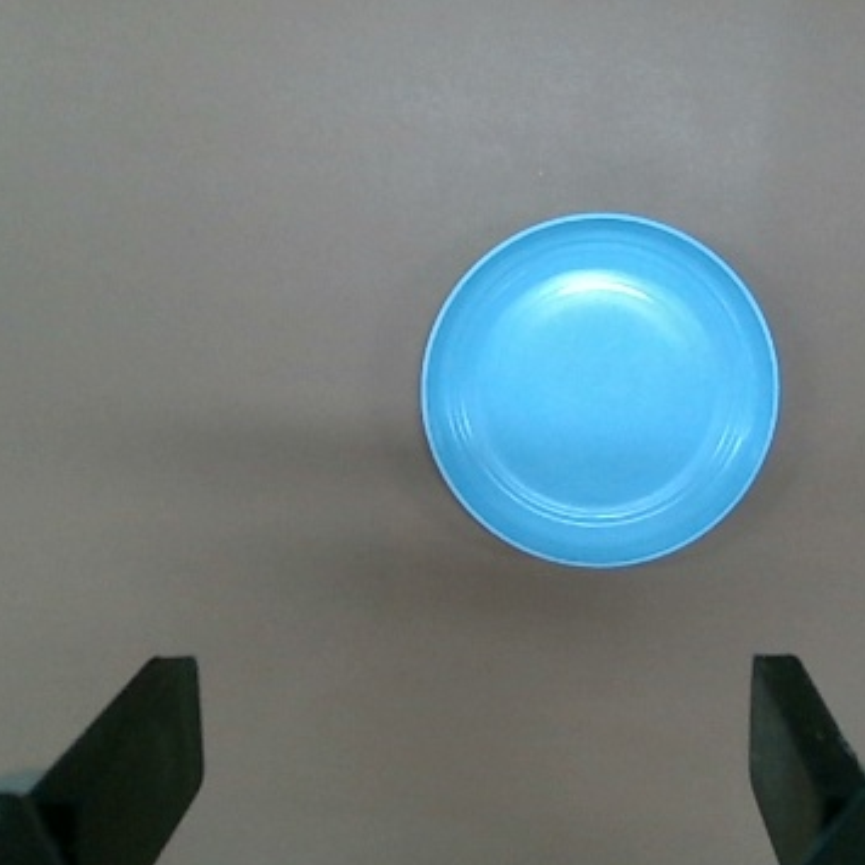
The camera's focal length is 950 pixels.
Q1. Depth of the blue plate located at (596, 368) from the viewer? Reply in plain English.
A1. About 54 centimetres.

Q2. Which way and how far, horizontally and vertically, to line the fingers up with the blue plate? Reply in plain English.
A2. Jog 4 centimetres right and 0 centimetres up.

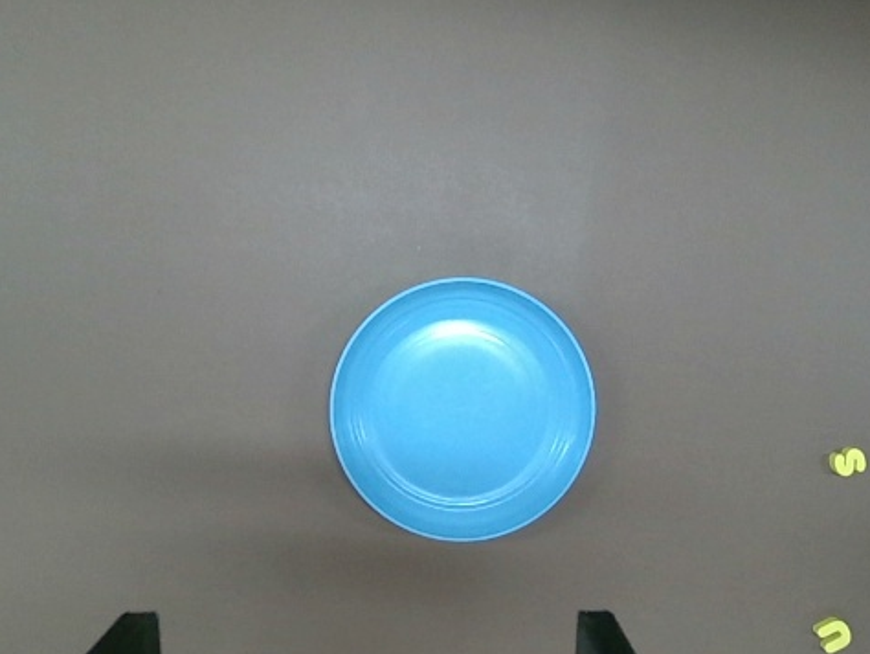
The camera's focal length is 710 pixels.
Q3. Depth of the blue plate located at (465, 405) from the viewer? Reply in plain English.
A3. About 55 centimetres.

